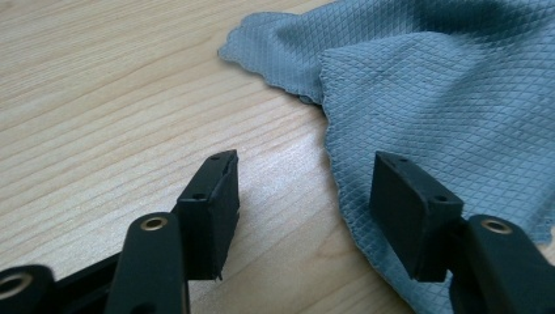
1. 20 cm — is pixel 147,73 closer than that to the camera?
Yes.
2. Q: distance between pixel 530,26 and pixel 147,73?
It comes to 18 cm.
3. What's the camera-distance offset of pixel 380,79 beyond pixel 208,192?
Just about 6 cm.
4. Tell me if pixel 530,38 is nearer to the camera than 5 cm.
No.
5. How far back from the lens is pixel 513,151?
The depth is 10 cm.
6. Say the depth of pixel 530,26.
12 cm from the camera.
7. distance from pixel 530,38 to pixel 257,289?
I get 15 cm.
8. From where this photo was taken, how far away is pixel 257,289?
9 cm or so.
